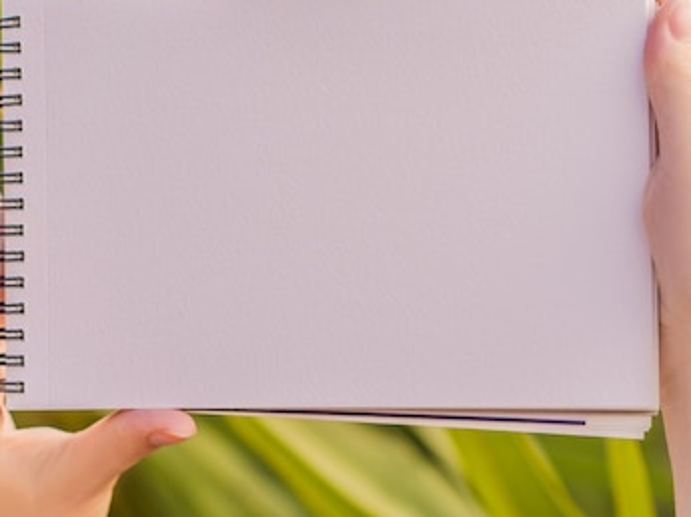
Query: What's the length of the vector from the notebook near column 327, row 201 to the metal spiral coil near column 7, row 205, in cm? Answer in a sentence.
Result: The vector from the notebook near column 327, row 201 to the metal spiral coil near column 7, row 205 has a length of 10.6 centimeters.
